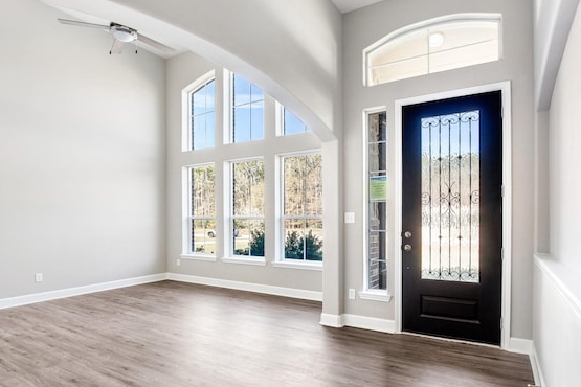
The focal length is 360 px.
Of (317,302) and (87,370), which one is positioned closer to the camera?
(87,370)

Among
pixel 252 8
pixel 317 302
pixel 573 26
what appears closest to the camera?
pixel 573 26

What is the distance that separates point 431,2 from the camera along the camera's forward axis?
380cm

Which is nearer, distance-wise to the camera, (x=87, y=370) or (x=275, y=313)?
(x=87, y=370)

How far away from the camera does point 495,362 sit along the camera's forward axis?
9.88 feet

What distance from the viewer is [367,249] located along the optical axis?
13.8 feet

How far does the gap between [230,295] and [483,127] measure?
14.3ft

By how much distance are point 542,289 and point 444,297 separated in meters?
1.18

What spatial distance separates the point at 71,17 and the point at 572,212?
747 centimetres

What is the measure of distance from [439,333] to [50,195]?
6073 mm

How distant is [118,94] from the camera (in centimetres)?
688

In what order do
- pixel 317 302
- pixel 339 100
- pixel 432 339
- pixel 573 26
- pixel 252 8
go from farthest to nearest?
pixel 317 302
pixel 339 100
pixel 432 339
pixel 252 8
pixel 573 26

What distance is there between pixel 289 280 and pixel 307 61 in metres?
3.41

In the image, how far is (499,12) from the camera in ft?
11.2

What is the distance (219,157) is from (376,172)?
352 cm

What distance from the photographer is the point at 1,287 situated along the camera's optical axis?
534 centimetres

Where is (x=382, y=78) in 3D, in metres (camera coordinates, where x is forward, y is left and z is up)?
(4.25, -1.11, 1.37)

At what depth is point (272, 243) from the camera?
5.93 metres

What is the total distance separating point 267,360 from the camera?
3.18 metres

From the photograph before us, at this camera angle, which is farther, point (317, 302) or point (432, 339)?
point (317, 302)

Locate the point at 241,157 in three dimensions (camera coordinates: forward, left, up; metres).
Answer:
(6.45, 0.88, 0.65)

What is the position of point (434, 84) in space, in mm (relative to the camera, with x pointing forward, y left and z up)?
(3741, -1537, 1160)

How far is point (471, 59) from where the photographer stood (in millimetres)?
3660
